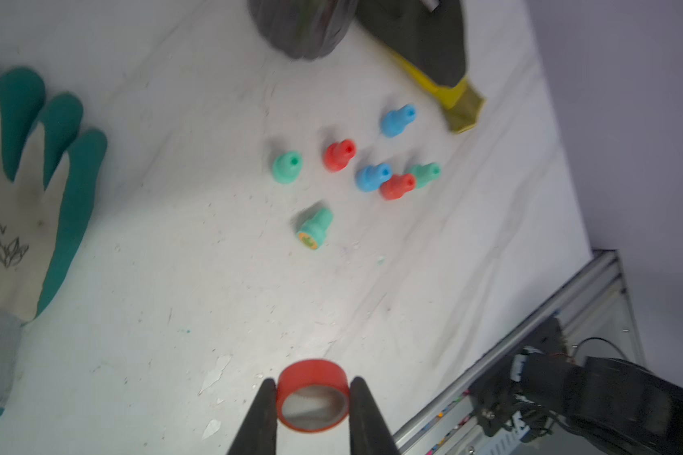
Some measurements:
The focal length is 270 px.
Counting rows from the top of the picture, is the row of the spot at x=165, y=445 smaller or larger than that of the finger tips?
Larger

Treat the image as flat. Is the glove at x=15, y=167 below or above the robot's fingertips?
Above

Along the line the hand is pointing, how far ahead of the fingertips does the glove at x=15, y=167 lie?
0.129 meters

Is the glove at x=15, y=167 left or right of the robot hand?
Left

